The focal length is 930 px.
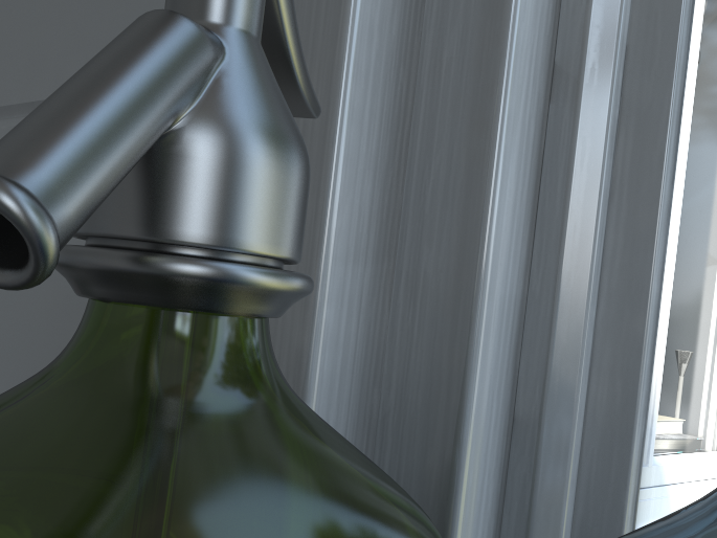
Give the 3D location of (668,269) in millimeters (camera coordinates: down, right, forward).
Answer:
(0, 94, 278)

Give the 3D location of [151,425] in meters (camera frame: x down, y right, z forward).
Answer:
(0.60, -0.79, 3.55)

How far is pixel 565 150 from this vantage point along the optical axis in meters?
0.28

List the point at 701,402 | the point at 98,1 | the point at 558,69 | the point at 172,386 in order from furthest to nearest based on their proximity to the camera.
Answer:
the point at 172,386
the point at 98,1
the point at 558,69
the point at 701,402

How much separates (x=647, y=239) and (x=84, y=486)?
135 inches

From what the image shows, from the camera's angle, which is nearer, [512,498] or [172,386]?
[512,498]

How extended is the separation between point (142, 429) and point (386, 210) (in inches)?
129

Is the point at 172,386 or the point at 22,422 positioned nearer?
the point at 22,422

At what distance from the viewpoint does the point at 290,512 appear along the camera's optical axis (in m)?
3.46

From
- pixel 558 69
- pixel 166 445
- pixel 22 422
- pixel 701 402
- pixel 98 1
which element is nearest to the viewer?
pixel 701 402

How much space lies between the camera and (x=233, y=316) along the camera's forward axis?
3728mm

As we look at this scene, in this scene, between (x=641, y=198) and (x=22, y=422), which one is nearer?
(x=641, y=198)

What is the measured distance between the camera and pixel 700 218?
0.90 ft

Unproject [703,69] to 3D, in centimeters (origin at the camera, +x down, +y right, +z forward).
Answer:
(-6, 10, 28)

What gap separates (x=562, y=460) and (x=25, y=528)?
341 cm

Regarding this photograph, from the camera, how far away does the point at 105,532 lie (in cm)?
358

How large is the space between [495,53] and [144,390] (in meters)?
3.45

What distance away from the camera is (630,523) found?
0.28 metres

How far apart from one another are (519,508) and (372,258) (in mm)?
89

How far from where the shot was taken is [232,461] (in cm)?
344

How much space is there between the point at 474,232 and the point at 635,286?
52 mm

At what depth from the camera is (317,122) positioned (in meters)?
0.28

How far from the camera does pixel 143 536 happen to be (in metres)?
5.70
